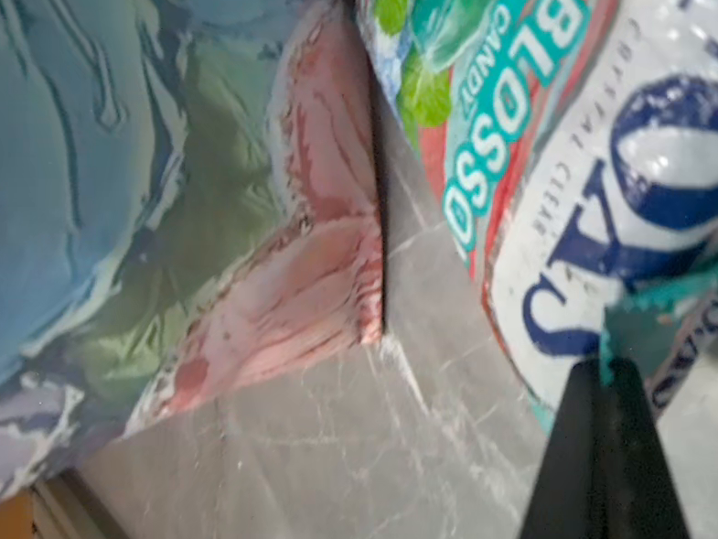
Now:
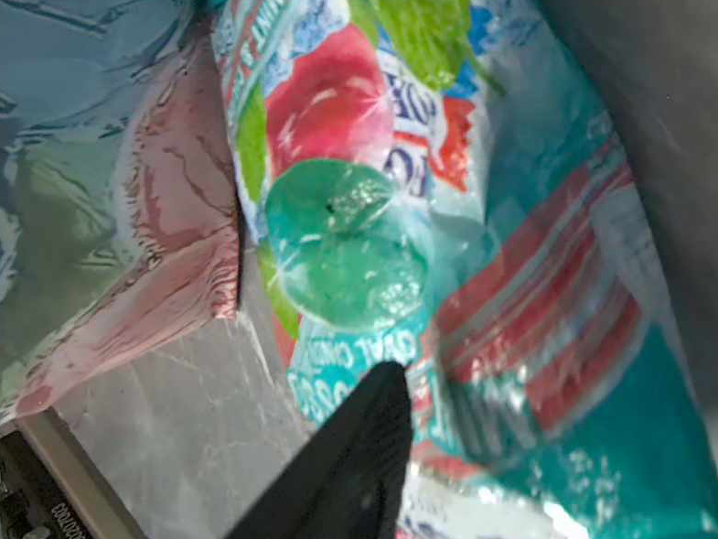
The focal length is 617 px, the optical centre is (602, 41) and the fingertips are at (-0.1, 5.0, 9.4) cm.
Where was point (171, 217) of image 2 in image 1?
[321, 175]
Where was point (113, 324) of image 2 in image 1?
[269, 291]
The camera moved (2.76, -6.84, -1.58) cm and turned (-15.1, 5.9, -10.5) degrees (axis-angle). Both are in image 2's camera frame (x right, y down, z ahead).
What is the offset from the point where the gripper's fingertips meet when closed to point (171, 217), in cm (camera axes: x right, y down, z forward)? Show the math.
In image 1: (321, 175)
Lens distortion: small
With the camera's turn undone = (321, 175) rotated by (15.1, -5.9, 10.5) degrees = (238, -48)
Shift in y = -48 - 217 = -265 px
Pixels from centre = -48 - 41 = -89 px
Depth = (focal length * move down - pixels from centre * move ahead) / shift = (617 * (-6.84) - (-89) * (-1.58)) / (-265) = (-4220.28 - 140.62) / (-265) = -4360.9 / (-265) = 16.5 cm
Right of the camera: about -11.5 cm
Down from the camera: about 4.4 cm
Offset = (right, down, depth) - fingertips = (-11.5, 4.4, 16.5) - (-0.1, 5.0, 9.4) = (-11.4, -0.6, 7.1) cm
Between the fingers? no
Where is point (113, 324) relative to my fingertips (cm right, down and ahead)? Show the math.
In image 1: (269, 291)
Lens distortion: small
With the camera's turn undone = (269, 291) rotated by (15.1, -5.9, 10.5) degrees = (178, 58)
Shift in y = 58 - 324 = -266 px
Pixels from centre = 58 - 41 = 17 px
Depth = (focal length * move down - pixels from centre * move ahead) / shift = (617 * (-6.84) - 17 * (-1.58)) / (-266) = (-4220.28 - (-26.86)) / (-266) = -4193.42 / (-266) = 15.8 cm
Right of the camera: about -12.5 cm
Down from the camera: about 6.8 cm
Offset = (right, down, depth) - fingertips = (-12.5, 6.8, 15.8) - (-0.1, 5.0, 9.4) = (-12.4, 1.8, 6.4) cm
Between the fingers? no
